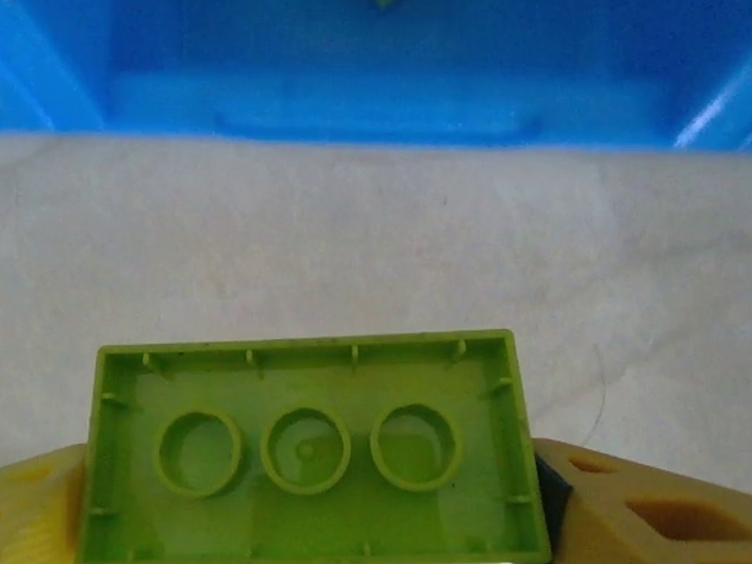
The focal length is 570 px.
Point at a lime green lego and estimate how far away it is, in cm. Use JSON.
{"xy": [367, 451], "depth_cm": 8.6}
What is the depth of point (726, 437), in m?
0.188
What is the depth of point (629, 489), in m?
0.071
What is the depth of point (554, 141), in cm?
12.8
